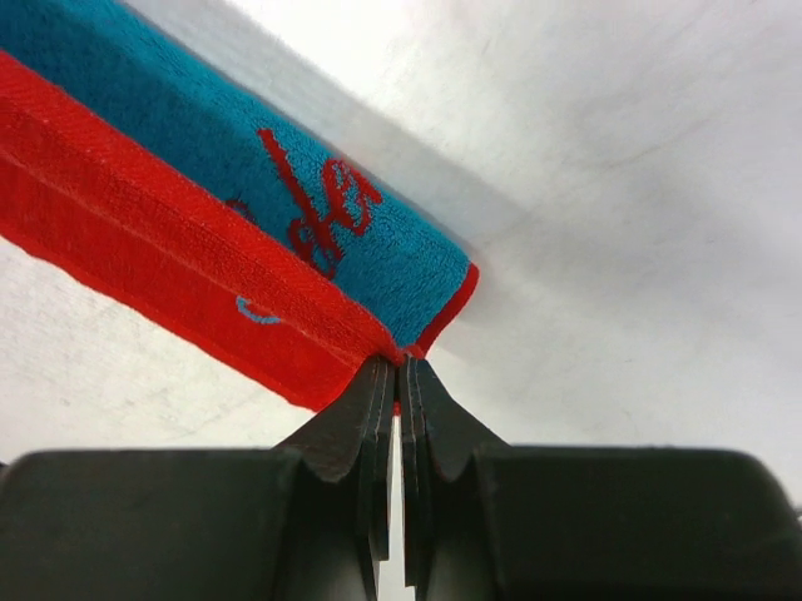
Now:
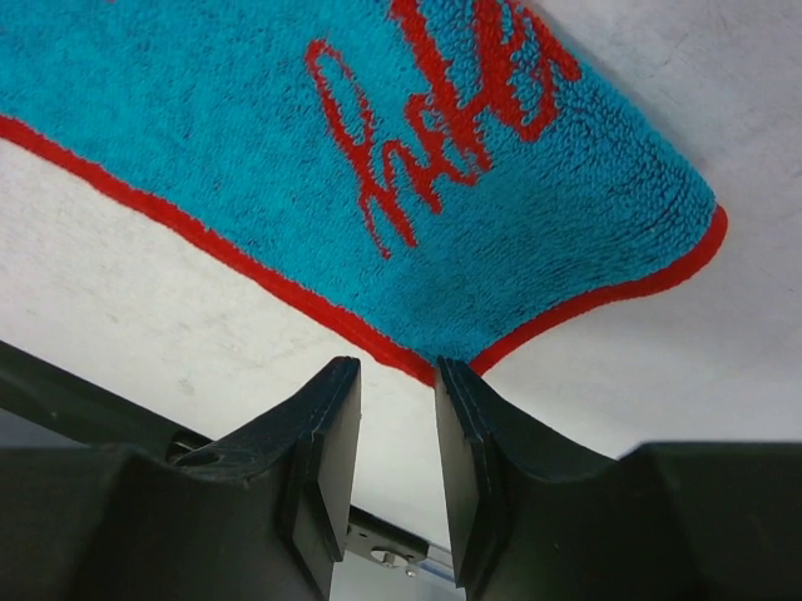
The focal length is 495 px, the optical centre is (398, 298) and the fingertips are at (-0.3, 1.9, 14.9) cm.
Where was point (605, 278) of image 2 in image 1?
[423, 320]
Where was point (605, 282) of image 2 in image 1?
[424, 323]
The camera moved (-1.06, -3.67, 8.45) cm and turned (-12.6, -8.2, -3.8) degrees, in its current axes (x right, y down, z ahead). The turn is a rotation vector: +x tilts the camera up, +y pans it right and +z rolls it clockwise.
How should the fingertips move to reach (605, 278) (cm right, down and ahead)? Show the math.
Same point in image 1: (423, 320)
Lens distortion: small
With the camera's turn undone = (423, 320) rotated by (12.6, 8.2, 3.8) degrees = (498, 214)
Shift in x = 498 - 605 = -107 px
Pixels from centre = 498 - 398 = 100 px
Depth = (focal length * move right - pixels from centre * move ahead) / shift = (495 * (-1.06) - 100 * 8.45) / (-107) = (-524.7 - 845) / (-107) = -1369.7 / (-107) = 12.8 cm
Right of the camera = (x - centre x) * depth / focal length = (605 - 398) * 12.8 / 495 = 5.4 cm
Down from the camera = (y - centre y) * depth / focal length = (278 - 298) * 12.8 / 495 = -0.5 cm
Offset = (right, down, depth) - fingertips = (5.4, -0.5, 12.8) - (-0.3, 1.9, 14.9) = (5.7, -2.4, -2.1) cm
Would closing now pinch that exact spot? no
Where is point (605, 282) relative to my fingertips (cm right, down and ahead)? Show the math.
Same point in image 1: (424, 323)
Lens distortion: small
With the camera's turn undone = (424, 323) rotated by (12.6, 8.2, 3.8) degrees = (499, 217)
Shift in x = 499 - 605 = -106 px
Pixels from centre = 499 - 398 = 101 px
Depth = (focal length * move right - pixels from centre * move ahead) / shift = (495 * (-1.06) - 101 * 8.45) / (-106) = (-524.7 - 853.45) / (-106) = -1378.15 / (-106) = 13.0 cm
Right of the camera = (x - centre x) * depth / focal length = (605 - 398) * 13.0 / 495 = 5.4 cm
Down from the camera = (y - centre y) * depth / focal length = (282 - 298) * 13.0 / 495 = -0.4 cm
Offset = (right, down, depth) - fingertips = (5.4, -0.4, 13.0) - (-0.3, 1.9, 14.9) = (5.7, -2.3, -1.9) cm
Would closing now pinch that exact spot? no
